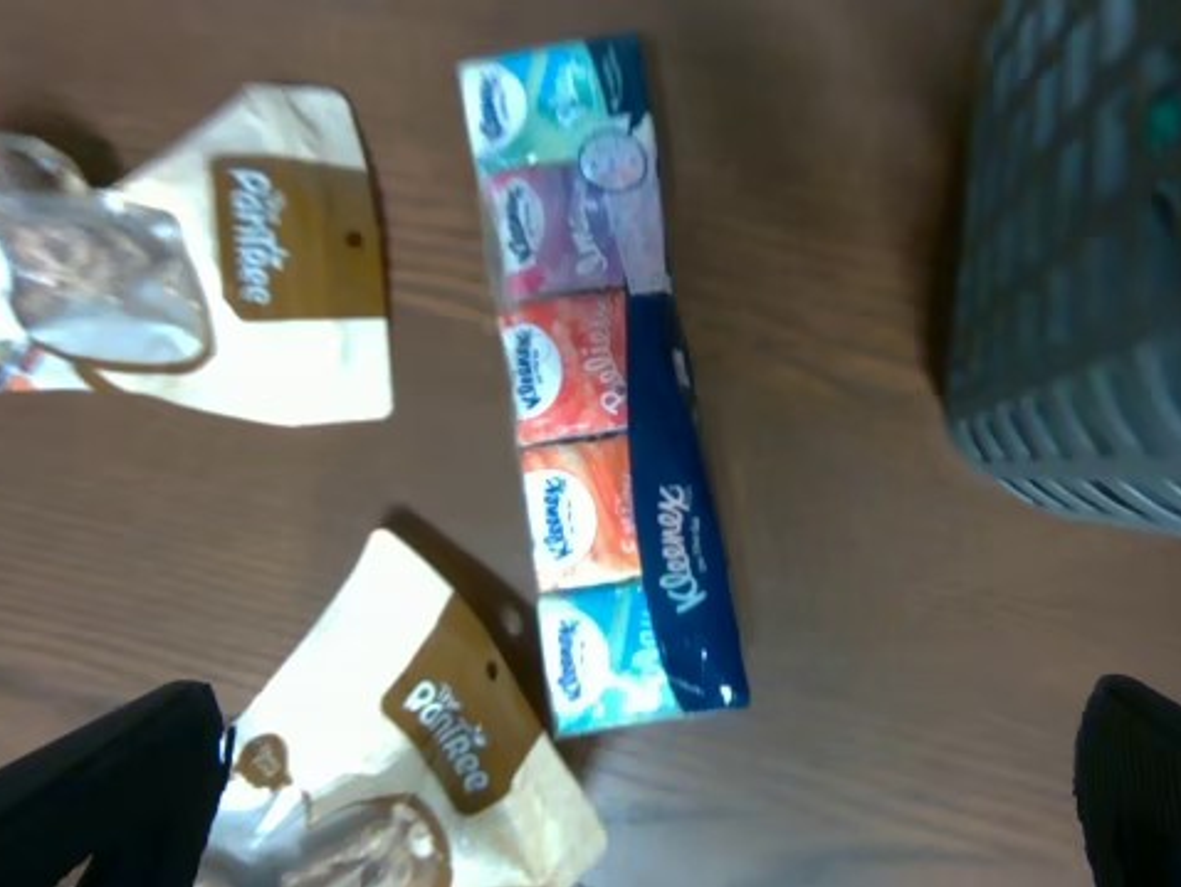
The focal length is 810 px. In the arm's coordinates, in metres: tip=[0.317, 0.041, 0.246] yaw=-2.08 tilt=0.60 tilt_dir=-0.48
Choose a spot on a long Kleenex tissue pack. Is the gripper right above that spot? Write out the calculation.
Long Kleenex tissue pack: pixel (638, 633)
Going straight down, the gripper lands at: (607, 617)
Offset right in the image: about 0.011 m
Offset up in the image: about -0.005 m
Image right, in the arm's axes = (cos(yaw), sin(yaw)) = (cos(-2.08), sin(-2.08)) = (-0.487, -0.873)
Image up, in the arm's axes = (-sin(yaw), cos(yaw)) = (0.873, -0.487)
Move = offset right * image right + offset up * image up = 0.011 * (-0.487, -0.873) + (-0.005) * (0.873, -0.487) = (-0.010, -0.007) m
Goal = tip + move = (0.317, 0.041) + (-0.010, -0.007) = (0.307, 0.034) m
Distance to move = sqrt((-0.010)^2 + (-0.007)^2) = 0.012 m
Lined up (within 0.02 m)? 0.012 < 0.02, so yes
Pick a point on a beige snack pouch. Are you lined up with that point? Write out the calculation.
Beige snack pouch: pixel (403, 789)
Going straight down, the gripper lands at: (607, 617)
Offset right in the image: about -0.080 m
Offset up in the image: about -0.070 m
Image right, in the arm's axes = (cos(yaw), sin(yaw)) = (cos(-2.08), sin(-2.08)) = (-0.487, -0.873)
Image up, in the arm's axes = (-sin(yaw), cos(yaw)) = (0.873, -0.487)
Move = offset right * image right + offset up * image up = -0.080 * (-0.487, -0.873) + (-0.070) * (0.873, -0.487) = (-0.022, 0.104) m
Goal = tip + move = (0.317, 0.041) + (-0.022, 0.104) = (0.295, 0.145) m
Distance to move = sqrt((-0.022)^2 + 0.104^2) = 0.106 m
Lined up (within 0.02 m)? 0.106 >= 0.02, so no
